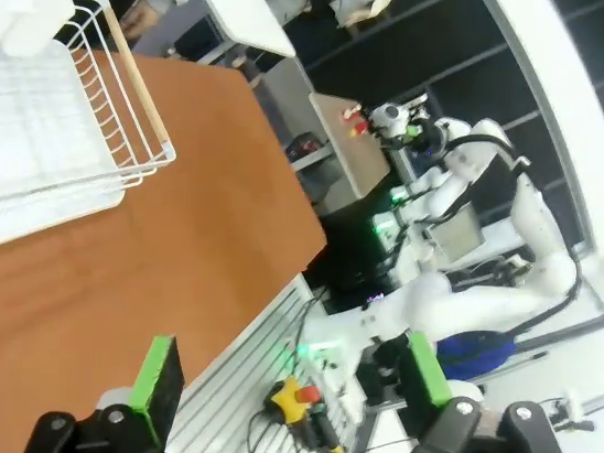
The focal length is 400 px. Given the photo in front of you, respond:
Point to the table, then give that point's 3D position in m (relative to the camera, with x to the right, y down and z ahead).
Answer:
(67, 282), at (-0.289, 0.069, 0.432)

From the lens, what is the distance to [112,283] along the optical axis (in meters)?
0.494

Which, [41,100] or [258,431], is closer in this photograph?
[41,100]

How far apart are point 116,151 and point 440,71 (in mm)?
4382

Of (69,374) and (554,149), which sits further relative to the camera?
(554,149)

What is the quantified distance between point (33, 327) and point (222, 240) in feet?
1.364

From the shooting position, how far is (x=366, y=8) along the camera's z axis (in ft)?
8.178

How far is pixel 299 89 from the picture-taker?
3837 mm

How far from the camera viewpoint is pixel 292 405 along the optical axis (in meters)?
0.779

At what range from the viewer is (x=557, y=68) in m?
3.503

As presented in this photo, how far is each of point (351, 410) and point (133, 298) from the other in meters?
0.811

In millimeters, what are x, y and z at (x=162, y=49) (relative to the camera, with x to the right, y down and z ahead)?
(-875, -1134, 2263)

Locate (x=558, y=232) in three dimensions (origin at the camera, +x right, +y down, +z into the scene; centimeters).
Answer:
(55.2, 0.9, 73.9)

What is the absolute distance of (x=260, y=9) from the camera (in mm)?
1431

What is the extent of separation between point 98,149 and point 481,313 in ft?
2.713

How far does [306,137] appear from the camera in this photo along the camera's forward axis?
7.710 feet

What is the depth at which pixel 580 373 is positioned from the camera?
2.495 metres

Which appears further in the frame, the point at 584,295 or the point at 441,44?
the point at 441,44
